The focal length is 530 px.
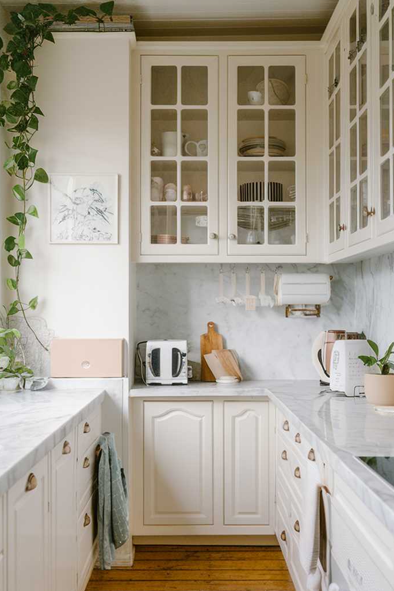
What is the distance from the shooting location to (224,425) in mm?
2640

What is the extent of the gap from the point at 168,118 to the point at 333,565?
228cm

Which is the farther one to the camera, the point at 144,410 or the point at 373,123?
the point at 144,410

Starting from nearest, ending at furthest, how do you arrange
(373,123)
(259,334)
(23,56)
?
(373,123)
(23,56)
(259,334)

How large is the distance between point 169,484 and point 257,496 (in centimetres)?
46

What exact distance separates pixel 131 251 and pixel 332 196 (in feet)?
3.47

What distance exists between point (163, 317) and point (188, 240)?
0.53 meters

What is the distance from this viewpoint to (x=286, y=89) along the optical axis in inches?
113

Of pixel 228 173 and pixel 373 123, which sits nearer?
pixel 373 123

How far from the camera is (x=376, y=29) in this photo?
1.96 metres

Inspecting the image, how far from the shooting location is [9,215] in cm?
267

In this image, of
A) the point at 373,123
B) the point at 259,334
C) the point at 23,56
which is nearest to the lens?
the point at 373,123

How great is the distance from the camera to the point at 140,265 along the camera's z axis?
3.12 metres

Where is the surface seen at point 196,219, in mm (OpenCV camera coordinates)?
(-4, -404, 2828)

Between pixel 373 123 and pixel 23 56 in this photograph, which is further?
pixel 23 56

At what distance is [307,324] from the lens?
311 centimetres

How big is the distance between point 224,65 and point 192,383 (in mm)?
1726

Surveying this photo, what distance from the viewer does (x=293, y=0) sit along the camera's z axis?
269cm

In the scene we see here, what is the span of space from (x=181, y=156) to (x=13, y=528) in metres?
2.08

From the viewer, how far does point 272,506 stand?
2633 millimetres

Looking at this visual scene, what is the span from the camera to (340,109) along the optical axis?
8.15 feet

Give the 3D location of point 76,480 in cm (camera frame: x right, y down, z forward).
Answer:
(-46, 71, 196)

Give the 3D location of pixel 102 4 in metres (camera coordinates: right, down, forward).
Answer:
(-0.46, -1.41, 2.62)
